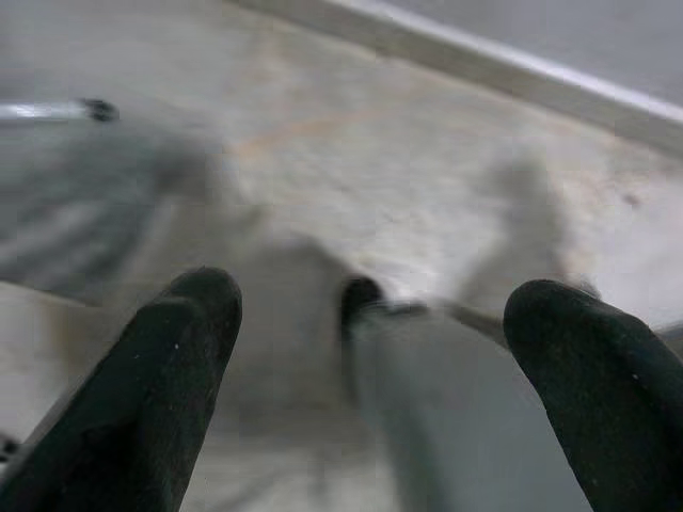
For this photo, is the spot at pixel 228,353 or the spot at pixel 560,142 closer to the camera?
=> spot at pixel 228,353
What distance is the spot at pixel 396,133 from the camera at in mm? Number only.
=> 652
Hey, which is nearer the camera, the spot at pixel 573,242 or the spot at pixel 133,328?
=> spot at pixel 133,328
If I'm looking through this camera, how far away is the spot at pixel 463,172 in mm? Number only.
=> 656
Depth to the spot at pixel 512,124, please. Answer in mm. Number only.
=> 660
